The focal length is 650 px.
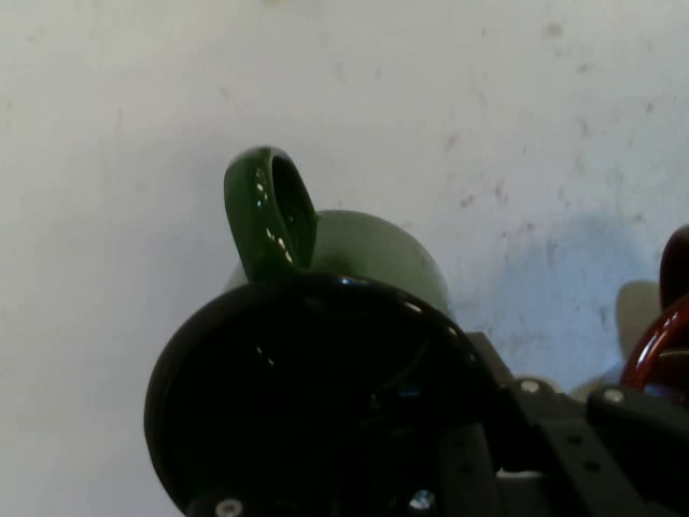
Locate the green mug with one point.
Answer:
[324,357]

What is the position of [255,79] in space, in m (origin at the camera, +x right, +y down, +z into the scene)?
(-0.048, -0.096, 0.349)

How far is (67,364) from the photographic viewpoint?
32.0cm

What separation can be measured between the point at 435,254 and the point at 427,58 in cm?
10.5

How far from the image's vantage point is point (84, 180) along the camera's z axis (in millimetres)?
349

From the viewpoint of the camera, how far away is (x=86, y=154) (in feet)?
1.16

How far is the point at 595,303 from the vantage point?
0.931ft

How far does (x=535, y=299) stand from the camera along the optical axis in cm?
28.9

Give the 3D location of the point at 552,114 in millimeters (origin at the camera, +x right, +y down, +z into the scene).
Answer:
(99, -68, 313)

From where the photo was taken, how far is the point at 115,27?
0.38m

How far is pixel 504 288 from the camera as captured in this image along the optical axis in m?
0.29

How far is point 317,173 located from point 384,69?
6.6 centimetres

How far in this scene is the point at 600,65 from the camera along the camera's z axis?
0.32 metres

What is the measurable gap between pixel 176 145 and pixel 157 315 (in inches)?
3.58

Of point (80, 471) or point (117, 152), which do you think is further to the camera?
point (117, 152)

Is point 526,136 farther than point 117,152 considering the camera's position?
No

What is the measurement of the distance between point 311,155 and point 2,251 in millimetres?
170
